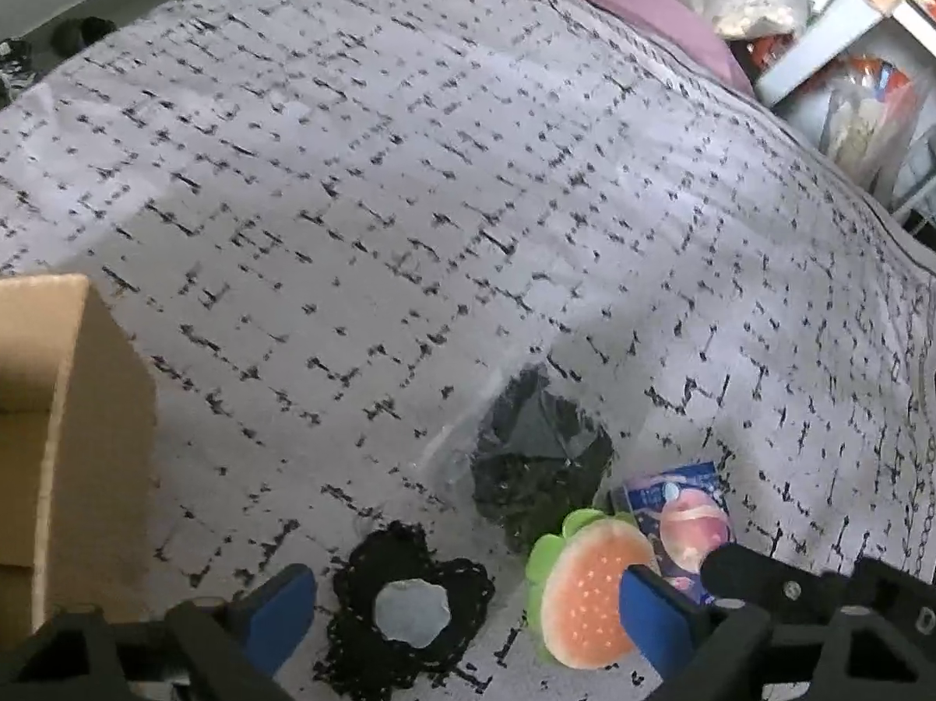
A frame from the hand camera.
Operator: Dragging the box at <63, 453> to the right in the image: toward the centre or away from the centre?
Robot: toward the centre
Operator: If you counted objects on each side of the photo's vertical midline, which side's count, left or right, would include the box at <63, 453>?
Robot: left
